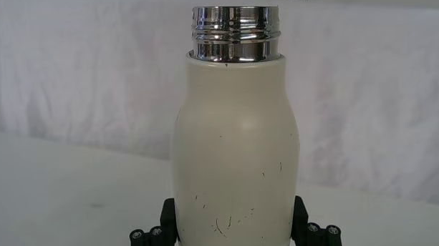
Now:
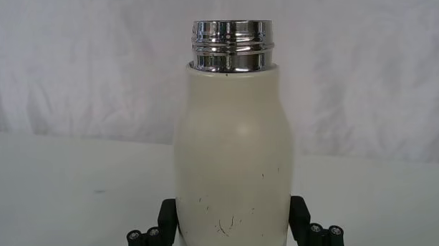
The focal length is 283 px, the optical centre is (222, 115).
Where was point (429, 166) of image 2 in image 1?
[422, 207]
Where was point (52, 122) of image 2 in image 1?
[51, 126]
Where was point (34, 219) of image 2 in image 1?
[25, 230]
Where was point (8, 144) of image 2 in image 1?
[4, 145]
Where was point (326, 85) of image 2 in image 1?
[327, 116]
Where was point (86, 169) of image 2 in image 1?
[81, 179]
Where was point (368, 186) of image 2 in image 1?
[361, 223]
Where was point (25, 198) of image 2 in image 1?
[17, 206]
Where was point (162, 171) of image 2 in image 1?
[158, 189]
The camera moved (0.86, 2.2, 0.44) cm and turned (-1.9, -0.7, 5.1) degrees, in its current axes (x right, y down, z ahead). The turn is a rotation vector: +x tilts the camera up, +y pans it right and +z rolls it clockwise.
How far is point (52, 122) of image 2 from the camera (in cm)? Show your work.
In image 1: (51, 126)
Lens distortion: small
Corrected for the turn = (51, 126) rotated by (1.9, 0.7, -5.1) degrees = (57, 131)
Shift in y = 131 - 122 = 9 px, too small to triangulate
Depth ≈ 64.0 cm
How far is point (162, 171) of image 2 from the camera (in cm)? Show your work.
In image 1: (158, 189)
Lens distortion: small
Corrected for the turn = (158, 189) rotated by (1.9, 0.7, -5.1) degrees = (168, 184)
Shift in y = 184 - 171 = 13 px
Pixels from centre = 184 - 115 = 69 px
Depth = (focal length * move down - pixels from centre * move ahead) / shift = (283 * 2.2 - 69 * 0.44) / 13 = (622.6 - 30.36) / 13 = 592.24 / 13 = 45.6 cm
